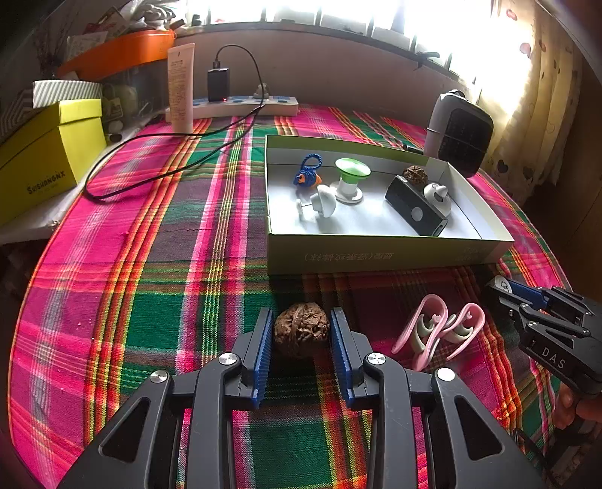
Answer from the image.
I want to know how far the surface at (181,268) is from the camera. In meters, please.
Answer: 0.141 meters
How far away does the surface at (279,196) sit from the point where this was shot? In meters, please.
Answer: 0.197 meters
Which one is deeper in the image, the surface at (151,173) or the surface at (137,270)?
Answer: the surface at (151,173)
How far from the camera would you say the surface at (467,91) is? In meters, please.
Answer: 0.465 meters
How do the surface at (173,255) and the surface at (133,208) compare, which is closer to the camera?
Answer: the surface at (173,255)
